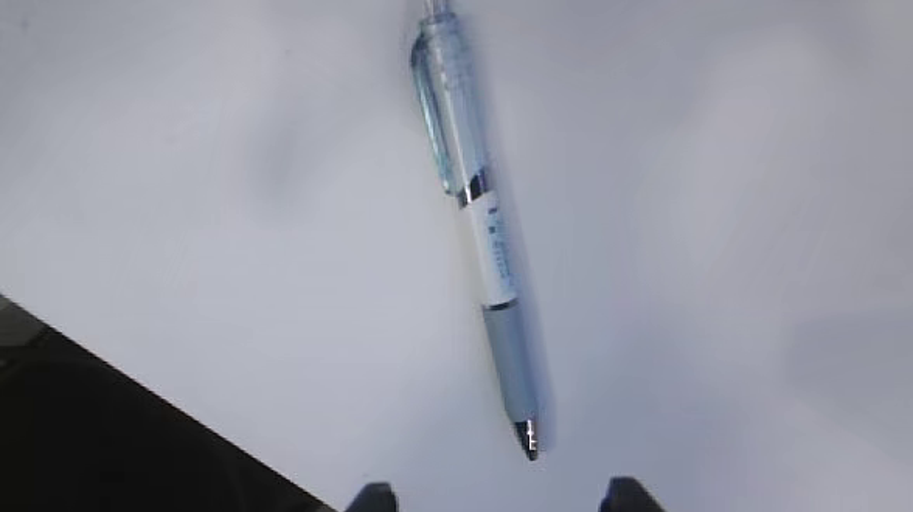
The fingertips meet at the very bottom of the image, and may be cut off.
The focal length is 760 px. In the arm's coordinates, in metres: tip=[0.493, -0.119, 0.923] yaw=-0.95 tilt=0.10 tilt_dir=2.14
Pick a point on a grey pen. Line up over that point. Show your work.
Grey pen: pixel (440, 55)
Spot straight below the gripper: (526, 257)
Gap right in the image ≈ -0.026 m
Gap up in the image ≈ 0.059 m
Image right, in the arm's axes = (cos(yaw), sin(yaw)) = (cos(-0.95), sin(-0.95)) = (0.582, -0.813)
Image up, in the arm's axes = (-sin(yaw), cos(yaw)) = (0.813, 0.582)
Move = gap right * image right + gap up * image up = -0.026 * (0.582, -0.813) + 0.059 * (0.813, 0.582) = (0.033, 0.055) m
Goal = tip + move = (0.493, -0.119) + (0.033, 0.055) = (0.526, -0.064) m
Length of the move = sqrt(0.033^2 + 0.055^2) = 0.064 m
Lined up before moving (within 0.02 m)? 0.064 >= 0.02, so no
